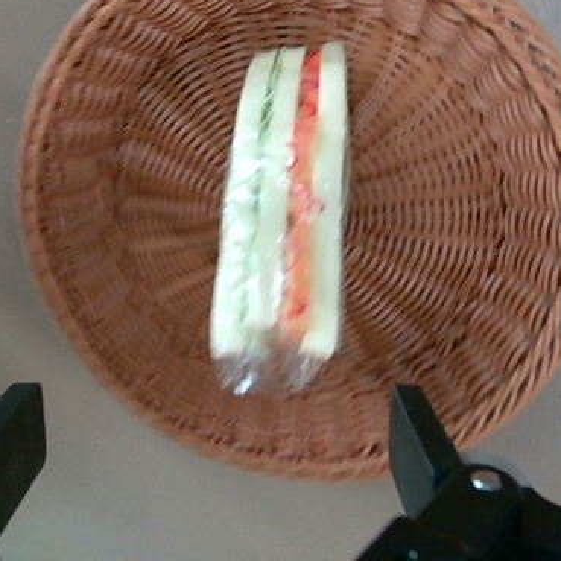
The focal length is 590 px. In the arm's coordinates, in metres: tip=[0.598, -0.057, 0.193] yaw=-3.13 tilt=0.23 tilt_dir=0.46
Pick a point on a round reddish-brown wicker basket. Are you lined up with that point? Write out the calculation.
Round reddish-brown wicker basket: pixel (490, 288)
Where the gripper would land: (271, 290)
Error right in the picture ≈ 0.101 m
Error up in the picture ≈ -0.035 m
Picture right, in the arm's axes = (cos(yaw), sin(yaw)) = (cos(-3.13), sin(-3.13)) = (-1.000, -0.012)
Picture up, in the arm's axes = (-sin(yaw), cos(yaw)) = (0.012, -1.000)
Move = error right * picture right + error up * picture up = 0.101 * (-1.000, -0.012) + (-0.035) * (0.012, -1.000) = (-0.101, 0.034) m
Goal = tip + move = (0.598, -0.057) + (-0.101, 0.034) = (0.497, -0.023) m
Length of the move = sqrt((-0.101)^2 + 0.034^2) = 0.107 m
Lined up (within 0.02 m)? 0.107 >= 0.02, so no
